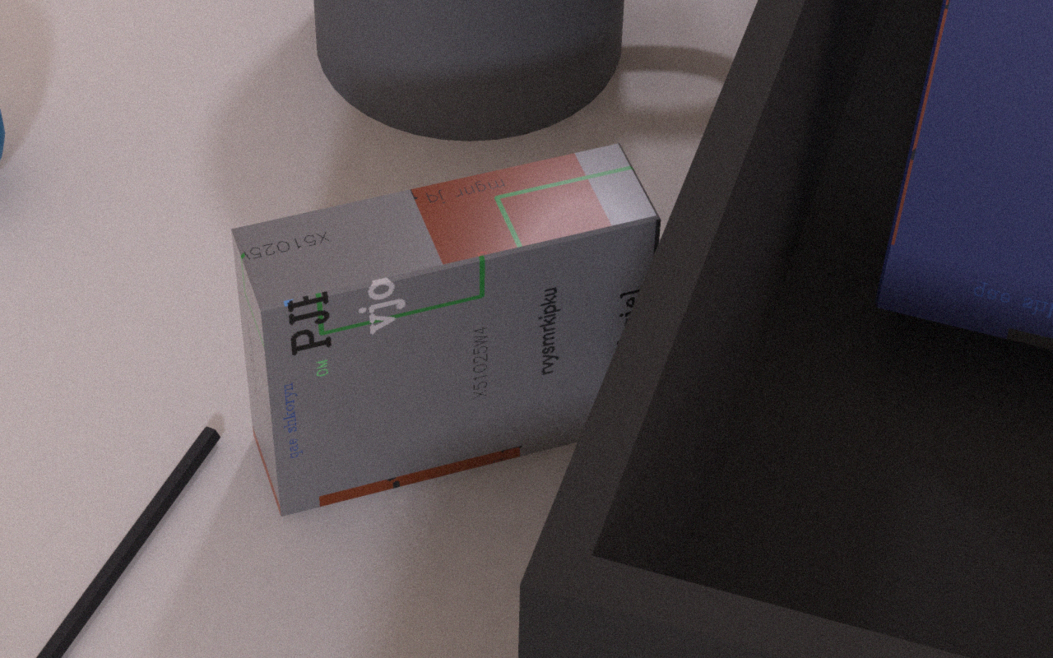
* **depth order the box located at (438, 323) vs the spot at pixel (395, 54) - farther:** spot at pixel (395, 54)
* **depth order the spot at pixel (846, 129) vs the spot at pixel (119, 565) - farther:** spot at pixel (846, 129)
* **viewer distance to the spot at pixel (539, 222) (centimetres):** 51.6
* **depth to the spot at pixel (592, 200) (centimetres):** 52.1
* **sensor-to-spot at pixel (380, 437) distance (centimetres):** 54.0
